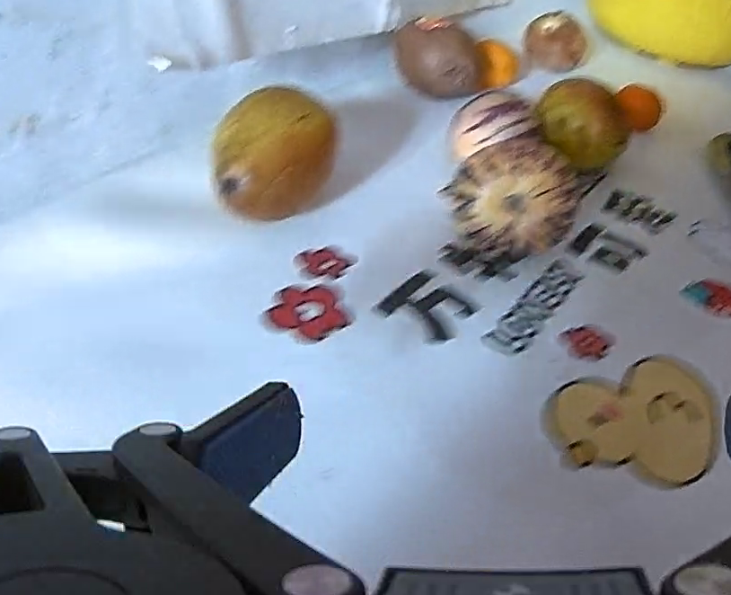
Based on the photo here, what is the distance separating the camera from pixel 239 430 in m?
0.118

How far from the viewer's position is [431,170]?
13.26 inches

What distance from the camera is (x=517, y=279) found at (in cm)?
27.1

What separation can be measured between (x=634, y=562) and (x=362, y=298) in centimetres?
13.7

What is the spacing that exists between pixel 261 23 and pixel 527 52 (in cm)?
24.0

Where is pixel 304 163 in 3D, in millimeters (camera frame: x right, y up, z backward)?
(-25, 53, -263)

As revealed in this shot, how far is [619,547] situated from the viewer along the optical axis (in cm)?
17.6

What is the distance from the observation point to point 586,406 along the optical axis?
0.219 m

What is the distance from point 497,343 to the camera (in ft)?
0.791

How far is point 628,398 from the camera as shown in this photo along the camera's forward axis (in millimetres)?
222

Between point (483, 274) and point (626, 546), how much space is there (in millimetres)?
131

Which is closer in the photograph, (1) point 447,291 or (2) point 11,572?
(2) point 11,572

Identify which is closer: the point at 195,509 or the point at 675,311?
the point at 195,509

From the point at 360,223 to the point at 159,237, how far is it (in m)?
0.089

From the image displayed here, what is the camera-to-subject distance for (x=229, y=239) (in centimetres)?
27.5

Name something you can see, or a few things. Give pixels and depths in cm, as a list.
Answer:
- brownish-yellow melon (274, 154): 25.4 cm
- brown kiwi-like fruit (437, 59): 38.2 cm
- yellow bowl (678, 10): 46.4 cm
- green mango (584, 122): 31.2 cm

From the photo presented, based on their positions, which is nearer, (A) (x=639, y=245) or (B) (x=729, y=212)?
(A) (x=639, y=245)

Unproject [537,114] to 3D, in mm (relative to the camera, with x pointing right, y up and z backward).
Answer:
(81, 88, -304)
